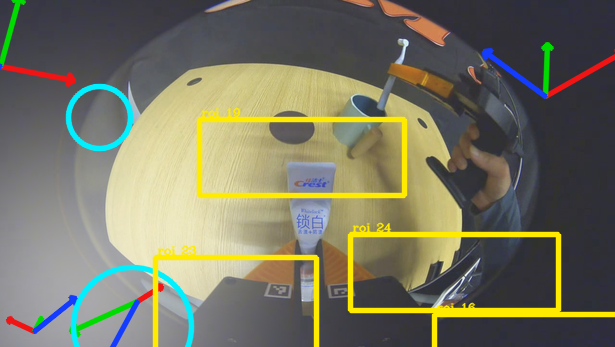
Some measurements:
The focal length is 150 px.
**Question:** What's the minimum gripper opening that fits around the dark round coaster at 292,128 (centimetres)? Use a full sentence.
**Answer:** Side to side, the width of the dark round coaster at 292,128 is about 11.5cm.

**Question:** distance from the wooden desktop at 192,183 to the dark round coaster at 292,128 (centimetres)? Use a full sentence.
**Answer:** The vector from the wooden desktop at 192,183 to the dark round coaster at 292,128 has a length of 27.7cm.

